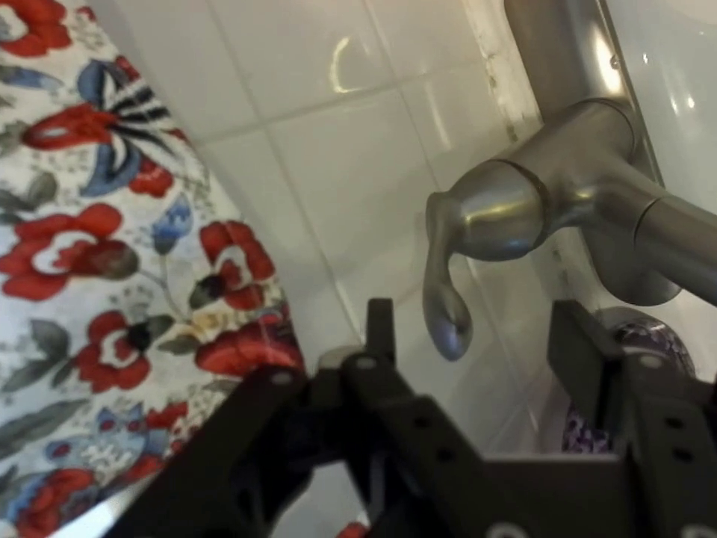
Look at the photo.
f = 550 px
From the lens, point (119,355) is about 124 millimeters away.
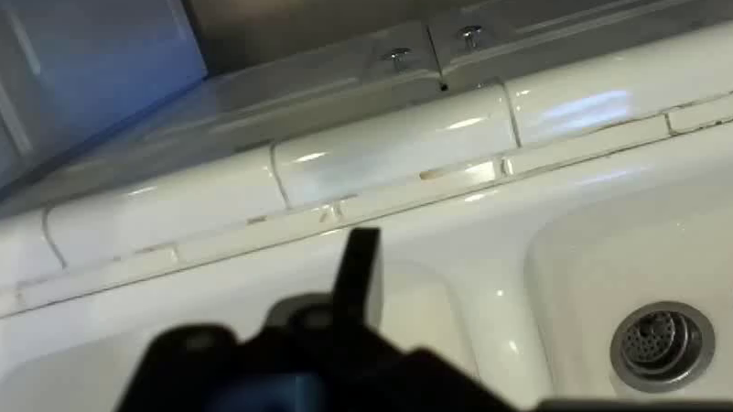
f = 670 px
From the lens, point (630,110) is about 415 millimeters away.
